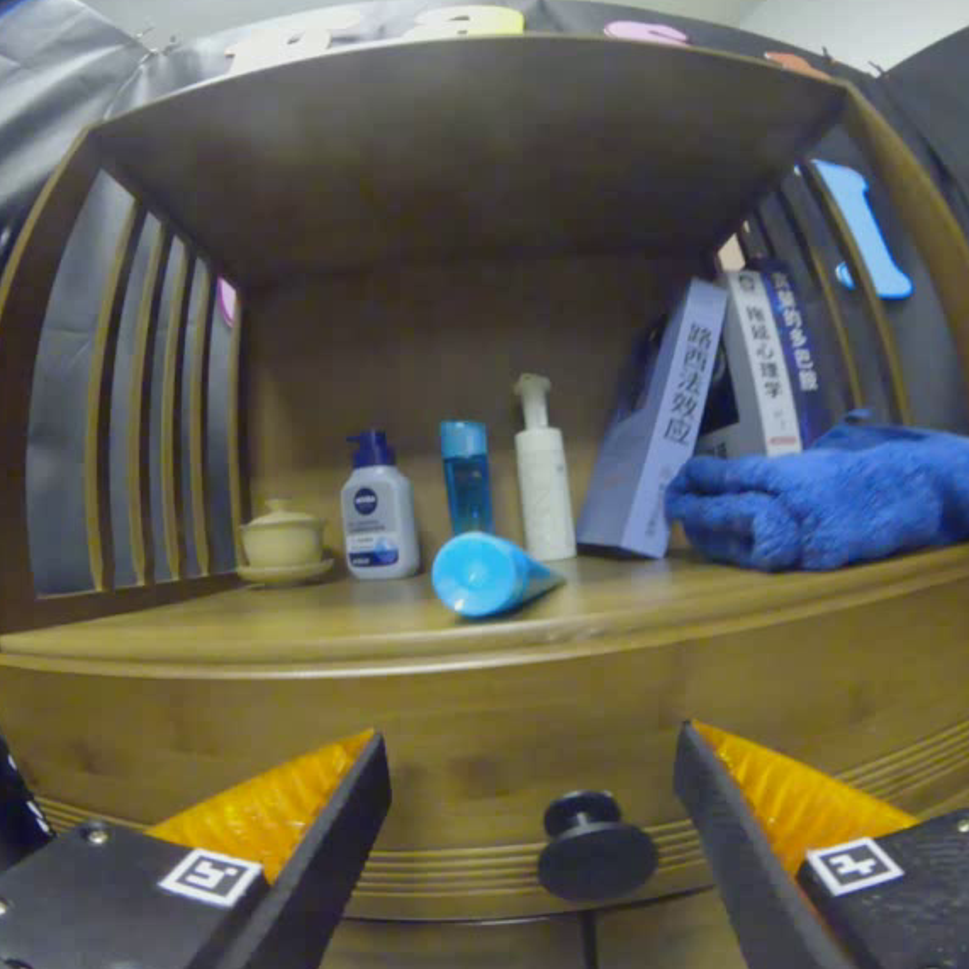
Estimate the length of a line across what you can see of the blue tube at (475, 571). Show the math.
True size ~ 3.6 cm
Edges: (442, 548), (522, 603)
Apparent size = sqrt((522 - 442)**2 + (603 - 548)**2) = 97 px
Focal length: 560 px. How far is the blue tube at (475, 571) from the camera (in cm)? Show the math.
Distance = focal length * true size / apparent size = 560 * 3.6 / 97 = 20.8 cm
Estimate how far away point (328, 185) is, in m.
0.355
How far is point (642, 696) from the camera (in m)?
0.173
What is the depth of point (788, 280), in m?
0.391
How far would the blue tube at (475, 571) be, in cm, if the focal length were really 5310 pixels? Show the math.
Distance = focal length * true size / apparent size = 5310 * 3.6 / 97 = 197.1 cm
